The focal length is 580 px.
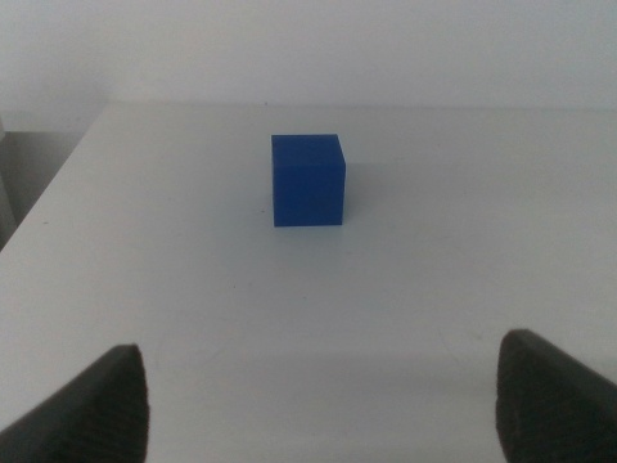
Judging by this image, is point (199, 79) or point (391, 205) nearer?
point (391, 205)

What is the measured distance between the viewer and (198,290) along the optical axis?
37.5 centimetres

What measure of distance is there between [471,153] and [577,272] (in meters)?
0.182

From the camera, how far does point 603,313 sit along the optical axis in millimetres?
356

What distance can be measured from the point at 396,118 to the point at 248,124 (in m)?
0.153

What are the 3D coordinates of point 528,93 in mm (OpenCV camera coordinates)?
(234, -147, 620)

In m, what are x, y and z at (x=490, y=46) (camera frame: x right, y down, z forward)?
(0.185, -0.187, 0.592)

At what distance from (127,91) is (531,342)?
586 millimetres

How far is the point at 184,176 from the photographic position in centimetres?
50.0

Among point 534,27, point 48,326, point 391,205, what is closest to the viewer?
point 48,326

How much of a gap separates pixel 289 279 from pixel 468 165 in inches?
8.87

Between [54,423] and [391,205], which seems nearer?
[54,423]

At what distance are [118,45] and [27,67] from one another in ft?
0.328

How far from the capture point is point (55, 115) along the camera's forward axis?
2.078ft

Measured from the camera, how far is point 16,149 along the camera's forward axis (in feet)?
2.154

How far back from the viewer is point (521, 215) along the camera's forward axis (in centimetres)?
44.9

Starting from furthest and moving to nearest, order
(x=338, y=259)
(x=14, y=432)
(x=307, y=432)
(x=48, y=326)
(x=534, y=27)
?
1. (x=534, y=27)
2. (x=338, y=259)
3. (x=48, y=326)
4. (x=307, y=432)
5. (x=14, y=432)

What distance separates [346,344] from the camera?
1.098ft

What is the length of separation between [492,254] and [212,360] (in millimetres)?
208

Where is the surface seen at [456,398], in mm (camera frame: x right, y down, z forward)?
(77, 87, 302)

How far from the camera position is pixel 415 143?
21.96 inches

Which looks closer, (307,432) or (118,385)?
(118,385)

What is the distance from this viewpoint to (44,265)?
0.396m
